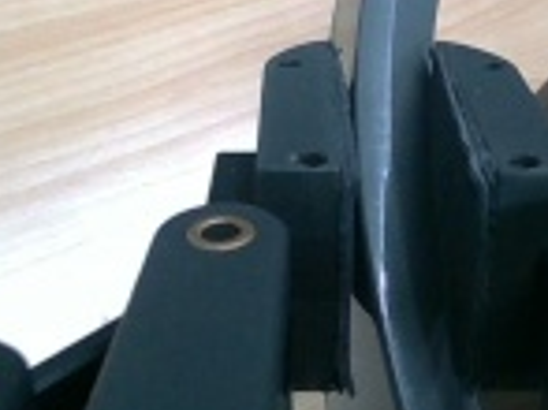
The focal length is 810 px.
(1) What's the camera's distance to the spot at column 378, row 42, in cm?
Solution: That's 10.1 cm.
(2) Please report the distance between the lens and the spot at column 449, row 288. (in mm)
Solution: 89 mm from the camera.
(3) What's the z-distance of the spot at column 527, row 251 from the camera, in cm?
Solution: 8.0 cm.
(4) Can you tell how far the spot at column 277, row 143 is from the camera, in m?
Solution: The depth is 0.086 m.
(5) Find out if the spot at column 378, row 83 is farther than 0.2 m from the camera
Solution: No
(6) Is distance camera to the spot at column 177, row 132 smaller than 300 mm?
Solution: No
